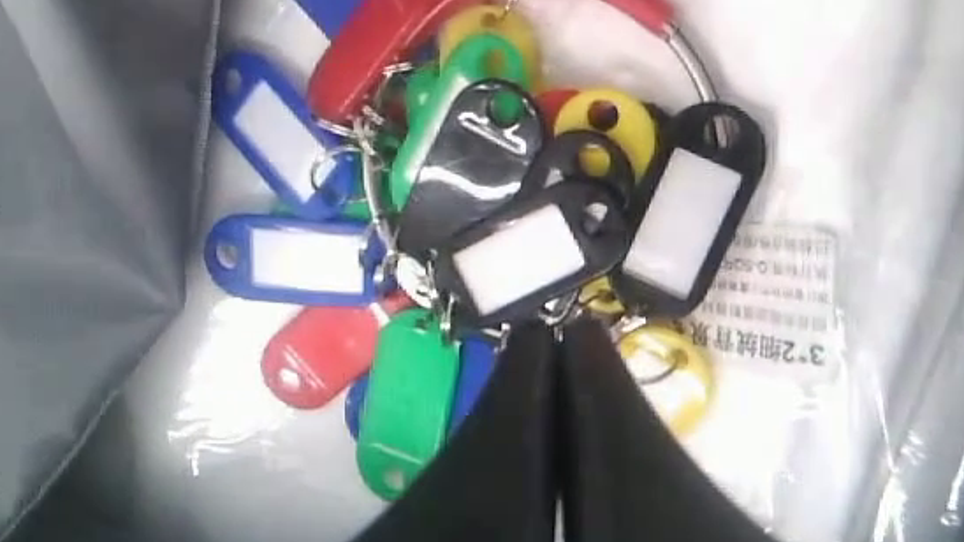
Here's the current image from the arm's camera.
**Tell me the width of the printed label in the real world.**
~2.5 cm

